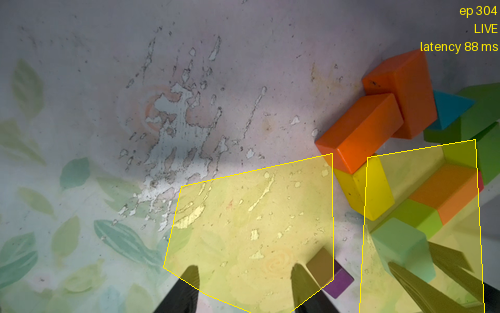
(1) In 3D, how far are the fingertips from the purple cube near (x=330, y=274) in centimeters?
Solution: approx 13 centimetres
